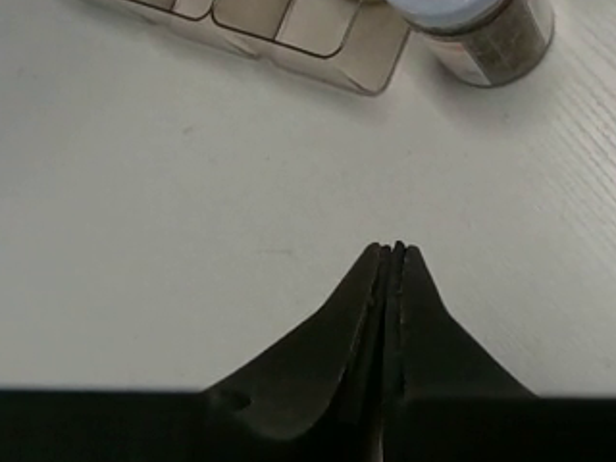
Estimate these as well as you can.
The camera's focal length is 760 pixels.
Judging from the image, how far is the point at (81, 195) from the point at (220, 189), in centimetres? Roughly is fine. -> 10 centimetres
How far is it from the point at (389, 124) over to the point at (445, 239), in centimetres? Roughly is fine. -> 7 centimetres
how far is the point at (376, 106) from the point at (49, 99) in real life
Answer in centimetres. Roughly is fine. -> 23 centimetres
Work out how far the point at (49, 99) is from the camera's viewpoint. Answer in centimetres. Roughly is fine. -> 51 centimetres
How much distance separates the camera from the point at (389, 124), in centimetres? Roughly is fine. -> 40 centimetres
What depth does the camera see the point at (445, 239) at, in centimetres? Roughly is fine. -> 37 centimetres
